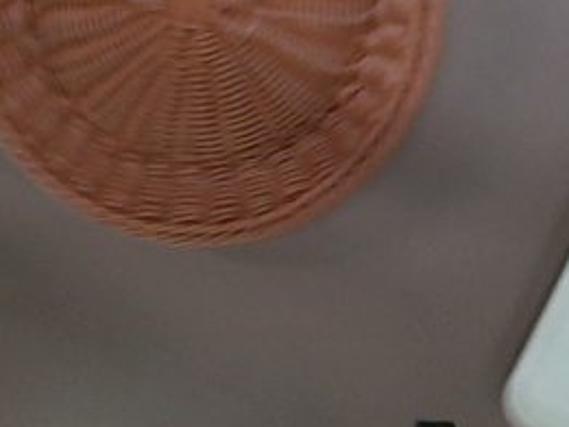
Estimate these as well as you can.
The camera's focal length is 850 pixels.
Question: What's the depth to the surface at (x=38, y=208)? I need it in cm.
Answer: 58.9 centimetres

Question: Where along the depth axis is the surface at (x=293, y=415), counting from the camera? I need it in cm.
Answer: 62.2 centimetres

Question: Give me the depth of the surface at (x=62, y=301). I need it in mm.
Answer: 611 millimetres

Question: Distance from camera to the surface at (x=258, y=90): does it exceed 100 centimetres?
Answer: No

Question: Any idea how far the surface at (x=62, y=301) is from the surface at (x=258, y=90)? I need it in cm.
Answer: 21.8 centimetres

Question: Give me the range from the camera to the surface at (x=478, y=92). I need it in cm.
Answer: 53.2 centimetres

